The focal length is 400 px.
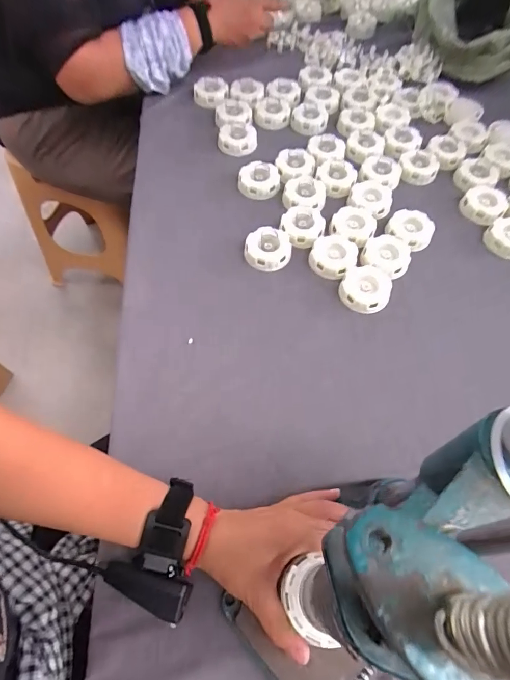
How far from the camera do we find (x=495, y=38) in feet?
2.409

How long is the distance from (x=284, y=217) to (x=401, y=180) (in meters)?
0.210

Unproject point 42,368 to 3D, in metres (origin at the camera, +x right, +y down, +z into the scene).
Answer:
(-0.675, 0.091, 1.275)

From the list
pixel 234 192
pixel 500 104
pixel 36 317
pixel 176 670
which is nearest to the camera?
pixel 176 670

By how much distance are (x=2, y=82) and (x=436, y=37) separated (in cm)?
82.3

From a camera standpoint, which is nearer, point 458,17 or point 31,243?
point 458,17

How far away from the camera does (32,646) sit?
33.2 cm

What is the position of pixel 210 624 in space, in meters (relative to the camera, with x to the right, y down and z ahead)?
(-0.039, 0.248, 0.344)

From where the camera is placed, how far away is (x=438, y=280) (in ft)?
1.786

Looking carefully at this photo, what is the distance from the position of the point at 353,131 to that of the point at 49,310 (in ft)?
3.563

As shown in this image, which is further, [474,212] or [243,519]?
[474,212]

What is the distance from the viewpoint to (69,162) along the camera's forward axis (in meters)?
0.881

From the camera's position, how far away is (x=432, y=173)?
643 mm

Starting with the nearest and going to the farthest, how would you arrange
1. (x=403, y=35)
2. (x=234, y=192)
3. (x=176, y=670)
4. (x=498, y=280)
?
(x=176, y=670)
(x=498, y=280)
(x=234, y=192)
(x=403, y=35)

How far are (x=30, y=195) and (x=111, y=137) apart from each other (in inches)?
14.81

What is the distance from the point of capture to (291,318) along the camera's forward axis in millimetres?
511

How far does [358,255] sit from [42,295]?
3.807ft

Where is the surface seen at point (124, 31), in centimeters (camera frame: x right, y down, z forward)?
(-21.2, -49.8, 66.6)

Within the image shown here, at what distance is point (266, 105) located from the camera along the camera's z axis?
72.0 centimetres

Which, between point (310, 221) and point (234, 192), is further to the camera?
point (234, 192)

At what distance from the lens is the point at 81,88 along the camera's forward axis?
68.5cm

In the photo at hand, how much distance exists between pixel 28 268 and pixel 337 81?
1129 mm

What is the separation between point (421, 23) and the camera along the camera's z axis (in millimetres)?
830
